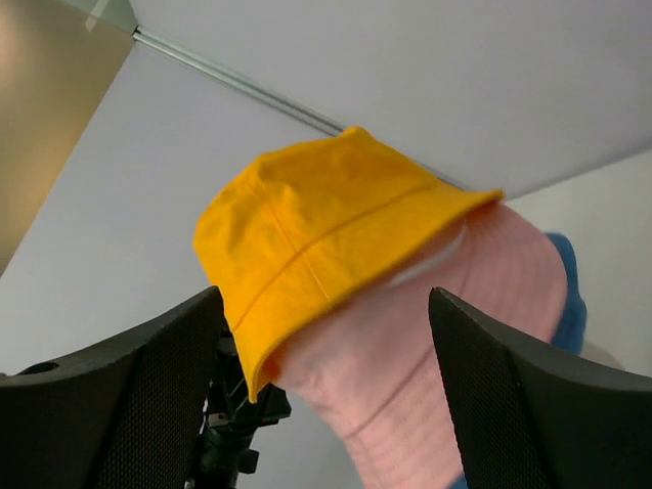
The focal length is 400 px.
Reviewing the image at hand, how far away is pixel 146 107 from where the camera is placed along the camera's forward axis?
0.874 metres

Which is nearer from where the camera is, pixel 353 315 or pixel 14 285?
pixel 353 315

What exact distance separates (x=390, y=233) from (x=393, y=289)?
0.114 ft

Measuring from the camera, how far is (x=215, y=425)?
396mm

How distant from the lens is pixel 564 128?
0.663 metres

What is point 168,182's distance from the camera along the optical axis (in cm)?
86.5

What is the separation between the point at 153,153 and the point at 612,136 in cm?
86.8

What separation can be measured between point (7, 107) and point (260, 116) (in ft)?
3.815

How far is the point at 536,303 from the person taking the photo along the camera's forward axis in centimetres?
23.6

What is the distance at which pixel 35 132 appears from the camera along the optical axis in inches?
58.60

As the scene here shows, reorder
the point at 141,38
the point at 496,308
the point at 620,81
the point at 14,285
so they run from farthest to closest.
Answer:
the point at 141,38 > the point at 14,285 > the point at 620,81 > the point at 496,308

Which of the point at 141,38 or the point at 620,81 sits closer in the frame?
the point at 620,81

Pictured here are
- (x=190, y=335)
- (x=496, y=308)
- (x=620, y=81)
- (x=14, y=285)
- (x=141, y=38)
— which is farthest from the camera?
(x=141, y=38)

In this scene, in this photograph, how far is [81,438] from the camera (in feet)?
0.213

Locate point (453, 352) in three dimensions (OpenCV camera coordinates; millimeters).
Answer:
(38, 32, 118)

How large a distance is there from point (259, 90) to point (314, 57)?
0.682ft

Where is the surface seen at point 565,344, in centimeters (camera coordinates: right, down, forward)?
(14.4, 6.0, 23.6)

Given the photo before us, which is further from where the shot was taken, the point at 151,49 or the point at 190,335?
the point at 151,49

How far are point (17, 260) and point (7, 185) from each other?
3.023 ft

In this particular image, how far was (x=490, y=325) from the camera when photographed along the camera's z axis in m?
0.104

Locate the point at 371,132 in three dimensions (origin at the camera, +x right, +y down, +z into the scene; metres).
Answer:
(0.105, -0.260, 0.930)

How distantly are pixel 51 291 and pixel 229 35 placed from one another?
2.020 ft

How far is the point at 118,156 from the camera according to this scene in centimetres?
84.7
